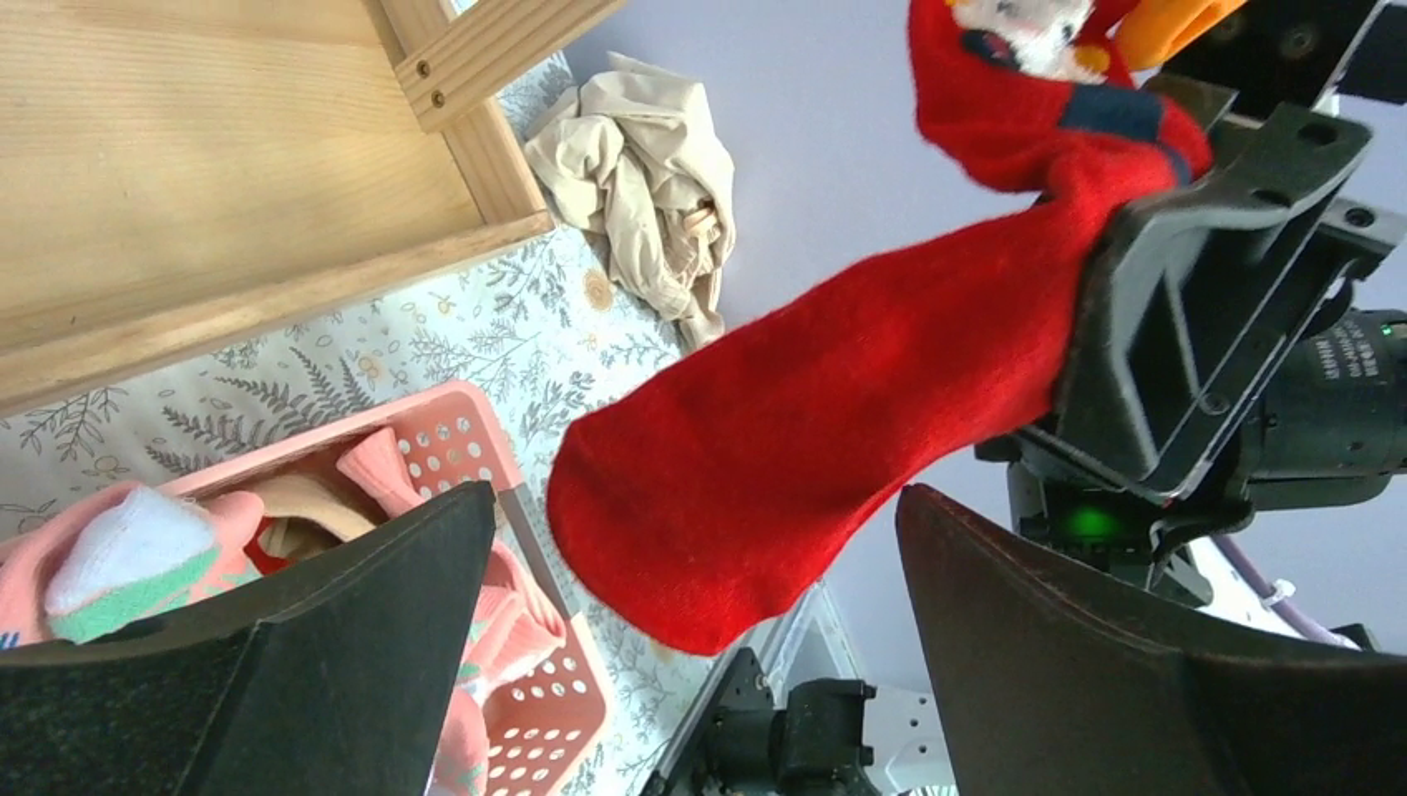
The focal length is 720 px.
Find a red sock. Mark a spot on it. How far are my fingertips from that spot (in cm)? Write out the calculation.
Where the fingertips would meet: at (696, 495), depth ≈ 14.9 cm
Red sock: at (725, 473), depth ≈ 13.7 cm
Ahead = object depth - fingertip depth = 13.7 - 14.9 = -1.2 cm
Right of the fingertips ≈ 0.6 cm
Down from the fingertips ≈ -0.6 cm
Straight-line distance = √(ahead² + right² + down²) = √((-1.2)² + 0.6² + (-0.6)²) = 1.5 cm
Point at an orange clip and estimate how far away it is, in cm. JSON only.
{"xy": [1155, 45], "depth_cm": 16.5}
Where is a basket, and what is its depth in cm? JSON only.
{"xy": [550, 712], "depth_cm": 41.3}
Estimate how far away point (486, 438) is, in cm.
38.0
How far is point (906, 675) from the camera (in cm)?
90.3
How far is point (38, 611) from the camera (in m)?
0.204
